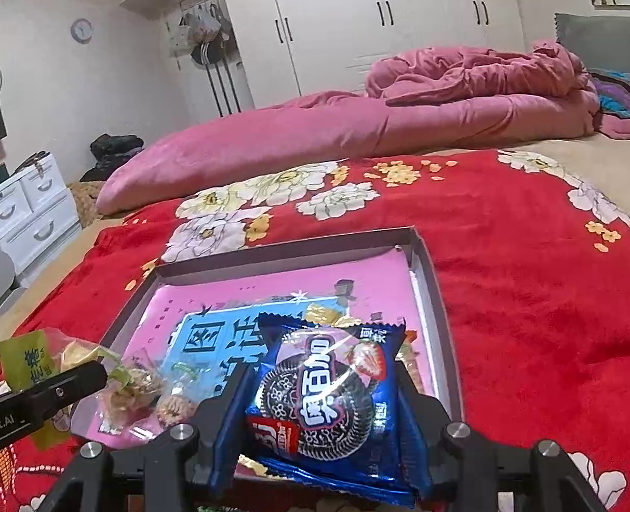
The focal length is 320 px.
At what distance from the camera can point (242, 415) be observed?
0.09m

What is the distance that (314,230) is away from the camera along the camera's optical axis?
0.37 m

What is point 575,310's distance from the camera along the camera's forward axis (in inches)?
7.29

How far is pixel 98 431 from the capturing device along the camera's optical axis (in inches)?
7.78

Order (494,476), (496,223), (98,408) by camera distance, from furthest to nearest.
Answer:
(496,223)
(98,408)
(494,476)

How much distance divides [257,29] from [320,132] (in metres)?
2.22

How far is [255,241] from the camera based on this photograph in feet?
1.29

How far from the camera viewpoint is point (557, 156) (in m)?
0.51

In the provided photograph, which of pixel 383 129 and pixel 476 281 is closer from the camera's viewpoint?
pixel 476 281

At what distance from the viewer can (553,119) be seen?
602 mm

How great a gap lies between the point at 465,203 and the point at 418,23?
249.7 centimetres

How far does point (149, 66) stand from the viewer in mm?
2468

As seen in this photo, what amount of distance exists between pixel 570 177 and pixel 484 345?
1.114ft

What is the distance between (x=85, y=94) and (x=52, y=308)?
7.626 ft

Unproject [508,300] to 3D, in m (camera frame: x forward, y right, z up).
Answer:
(0.216, 0.152, -0.032)

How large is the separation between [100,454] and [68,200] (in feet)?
5.95

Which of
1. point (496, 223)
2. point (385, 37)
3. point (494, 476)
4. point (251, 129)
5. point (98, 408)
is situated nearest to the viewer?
point (494, 476)

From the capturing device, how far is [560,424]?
5.08 inches

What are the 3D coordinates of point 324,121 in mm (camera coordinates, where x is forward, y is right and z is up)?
(643, 19, 289)

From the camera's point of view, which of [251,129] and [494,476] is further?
[251,129]

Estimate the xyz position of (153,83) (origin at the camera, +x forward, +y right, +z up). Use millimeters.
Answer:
(2543, -1590, 1750)

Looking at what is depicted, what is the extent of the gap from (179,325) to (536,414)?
0.32m
